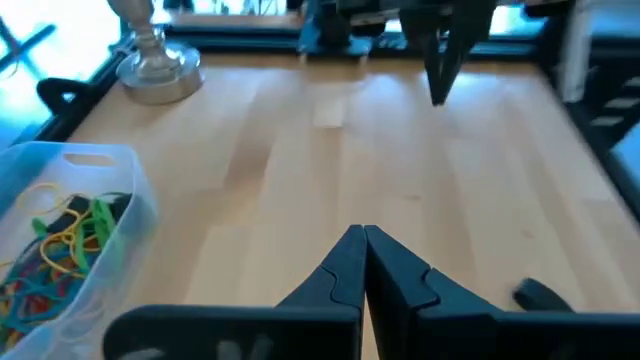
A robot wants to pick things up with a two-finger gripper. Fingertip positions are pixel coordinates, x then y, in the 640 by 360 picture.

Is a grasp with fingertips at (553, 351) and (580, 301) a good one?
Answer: No

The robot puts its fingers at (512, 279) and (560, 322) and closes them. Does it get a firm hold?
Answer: Yes

